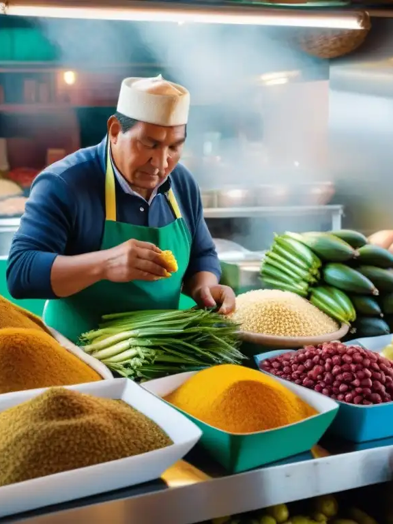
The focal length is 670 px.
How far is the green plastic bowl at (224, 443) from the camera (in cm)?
129.7
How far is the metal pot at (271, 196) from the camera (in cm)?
453.9
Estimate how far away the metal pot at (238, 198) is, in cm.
452.0
